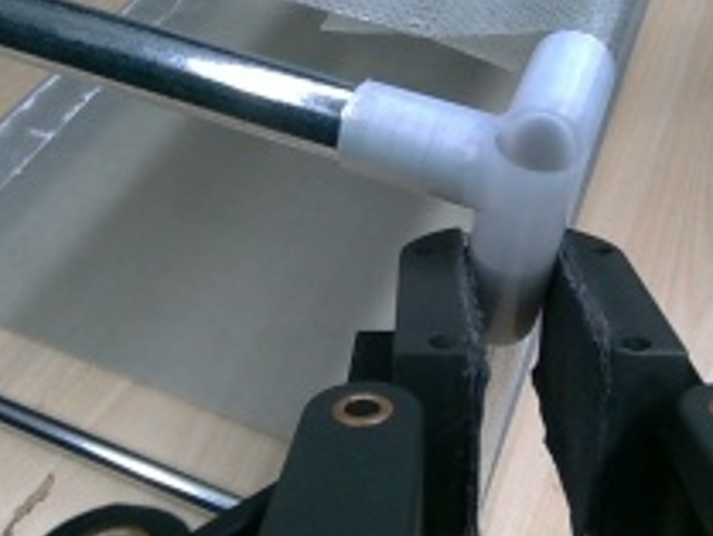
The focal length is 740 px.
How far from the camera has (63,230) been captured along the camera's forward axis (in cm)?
34.1

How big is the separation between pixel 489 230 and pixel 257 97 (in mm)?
34

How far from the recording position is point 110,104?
38.7 cm

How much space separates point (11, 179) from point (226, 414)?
16.4 centimetres

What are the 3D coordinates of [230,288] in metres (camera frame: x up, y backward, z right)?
(-0.008, -0.319, -0.052)

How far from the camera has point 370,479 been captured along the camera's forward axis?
0.062m

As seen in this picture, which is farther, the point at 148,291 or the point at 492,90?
the point at 492,90

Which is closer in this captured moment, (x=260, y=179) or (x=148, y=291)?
(x=148, y=291)

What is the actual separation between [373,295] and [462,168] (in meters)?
0.222

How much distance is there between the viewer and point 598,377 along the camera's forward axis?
7.6cm

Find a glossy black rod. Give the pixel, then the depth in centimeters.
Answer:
[28, 22], 10.4 centimeters

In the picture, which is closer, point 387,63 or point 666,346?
point 666,346

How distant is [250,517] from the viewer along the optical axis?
0.223 ft

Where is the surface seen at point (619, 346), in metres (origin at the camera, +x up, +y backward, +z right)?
(-0.008, -0.073, 0.027)

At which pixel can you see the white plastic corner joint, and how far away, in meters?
(520, 148), 0.085 meters

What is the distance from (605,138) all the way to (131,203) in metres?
0.229

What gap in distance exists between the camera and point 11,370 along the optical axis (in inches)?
11.91

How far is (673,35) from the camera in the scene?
401mm

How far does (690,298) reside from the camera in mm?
303
